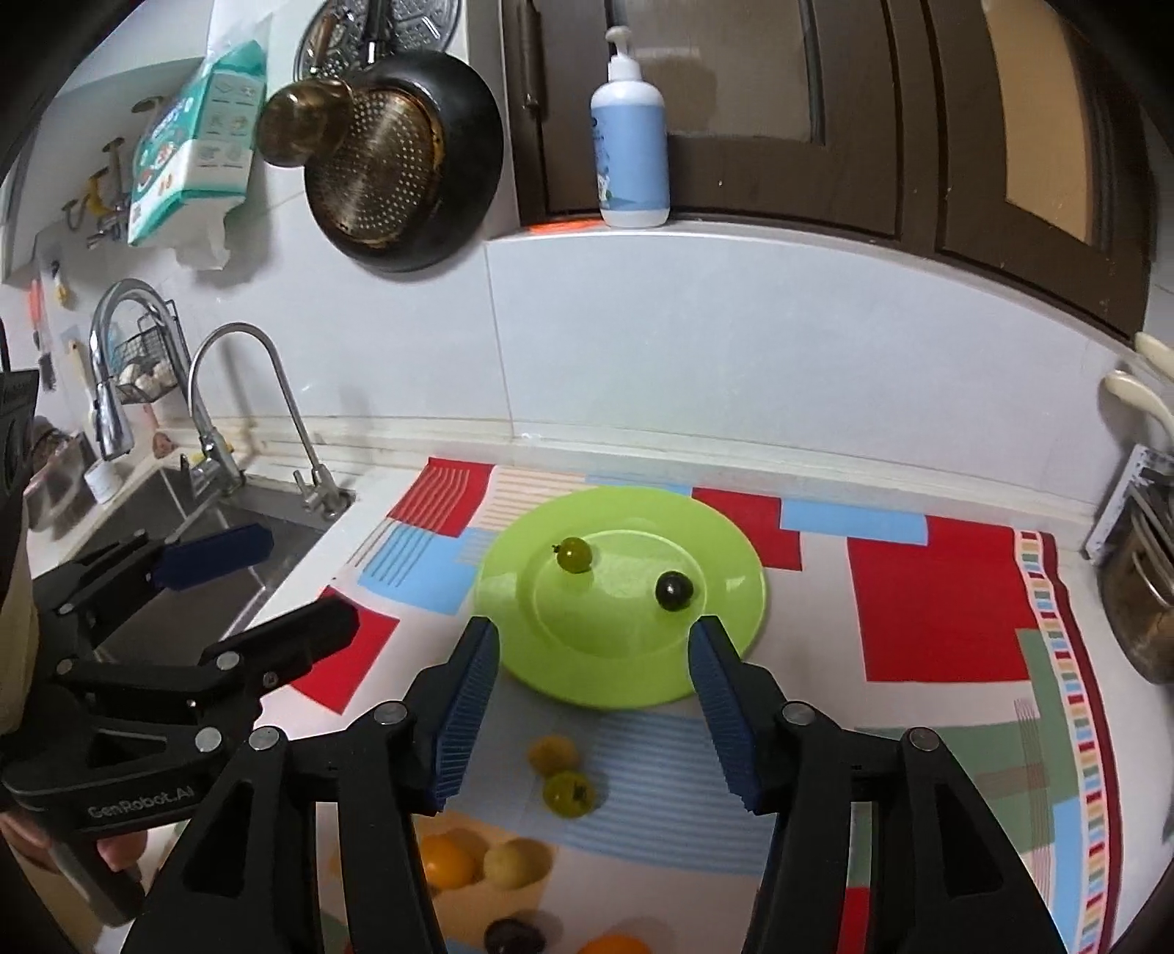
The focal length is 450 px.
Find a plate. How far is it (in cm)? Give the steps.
Pixel: (514, 588)
Edges: (473, 588), (766, 609)
Size in the image = sqrt((766 - 473)**2 + (609 - 588)**2) = 294 px
Actual size ~ 21.7 cm
Distance = focal length * actual size / size in the image = 450 * 21.7 / 294 = 33.2 cm
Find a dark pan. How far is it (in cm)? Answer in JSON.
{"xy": [412, 162], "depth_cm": 26.1}
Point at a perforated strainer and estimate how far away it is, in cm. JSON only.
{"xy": [375, 169], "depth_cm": 26.8}
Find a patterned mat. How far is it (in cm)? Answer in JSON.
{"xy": [940, 610], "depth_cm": 29.0}
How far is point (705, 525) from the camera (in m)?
0.373
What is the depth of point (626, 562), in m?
0.363
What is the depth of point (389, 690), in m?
0.281
